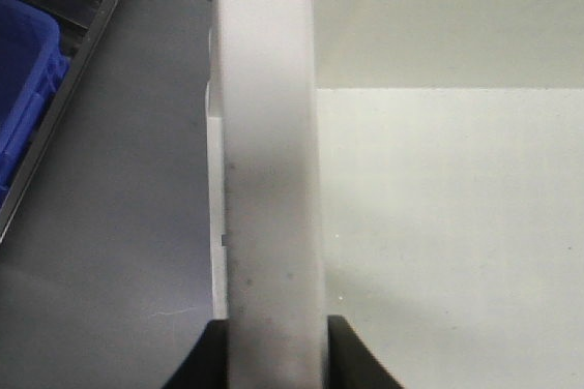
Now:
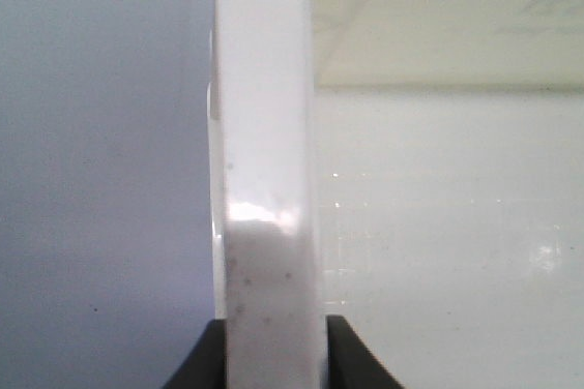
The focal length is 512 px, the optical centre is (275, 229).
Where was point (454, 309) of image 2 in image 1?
[452, 310]
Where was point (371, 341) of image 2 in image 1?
[369, 343]
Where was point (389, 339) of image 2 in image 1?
[388, 340]
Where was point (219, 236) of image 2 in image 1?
[217, 237]
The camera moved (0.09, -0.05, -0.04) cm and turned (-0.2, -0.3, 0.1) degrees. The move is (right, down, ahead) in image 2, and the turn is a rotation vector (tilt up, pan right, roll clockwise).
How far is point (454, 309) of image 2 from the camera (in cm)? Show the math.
Match in image 1: (452, 310)
Lens distortion: small
With the camera's turn undone = (452, 310) rotated by (0.2, 0.3, -0.1) degrees = (455, 308)
Disparity in x = 455 - 454 = 1 px, too small to triangulate
Estimated depth ~ 28.9 cm
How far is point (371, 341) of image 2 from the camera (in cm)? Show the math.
Match in image 1: (369, 343)
Lens distortion: small
With the camera's turn undone = (369, 343) rotated by (0.2, 0.3, -0.1) degrees = (372, 341)
Disparity in x = 372 - 371 = 1 px, too small to triangulate
Estimated depth ~ 29.7 cm
